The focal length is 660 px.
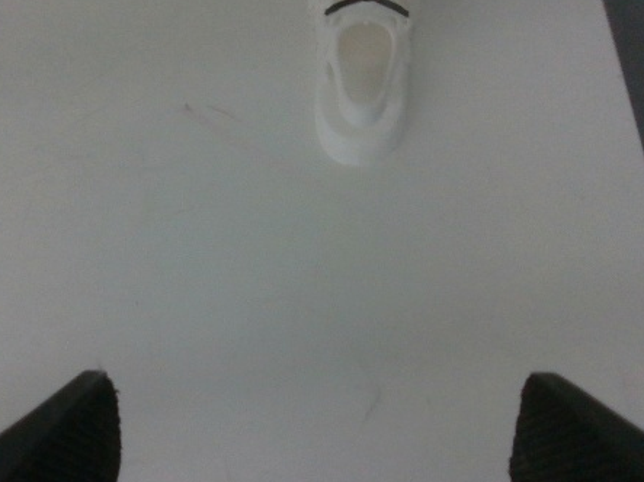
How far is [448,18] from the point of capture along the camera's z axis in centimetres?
36.8

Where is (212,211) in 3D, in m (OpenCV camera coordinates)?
(-0.058, -0.016, 0.348)

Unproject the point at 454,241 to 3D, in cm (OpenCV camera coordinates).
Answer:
(6.8, 0.0, 34.3)

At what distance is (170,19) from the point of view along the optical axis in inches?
14.56

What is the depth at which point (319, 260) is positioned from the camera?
342mm

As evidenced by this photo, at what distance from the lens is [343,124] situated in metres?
0.356

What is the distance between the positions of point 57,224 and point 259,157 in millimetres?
114

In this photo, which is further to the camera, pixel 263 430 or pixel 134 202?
pixel 134 202

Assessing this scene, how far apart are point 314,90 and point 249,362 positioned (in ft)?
0.495

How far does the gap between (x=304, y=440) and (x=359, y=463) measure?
1.13 inches

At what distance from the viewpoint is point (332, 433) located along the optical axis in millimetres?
325

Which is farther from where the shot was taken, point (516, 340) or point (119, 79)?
point (119, 79)

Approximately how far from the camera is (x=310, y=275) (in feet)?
1.118

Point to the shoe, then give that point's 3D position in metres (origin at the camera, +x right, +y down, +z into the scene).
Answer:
[365, 68], at (0.023, -0.093, 0.356)

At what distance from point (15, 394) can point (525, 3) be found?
0.342 metres

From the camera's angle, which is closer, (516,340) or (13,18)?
(516,340)

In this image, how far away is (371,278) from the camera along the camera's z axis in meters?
0.340

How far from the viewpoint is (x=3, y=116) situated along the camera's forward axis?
35.9 centimetres
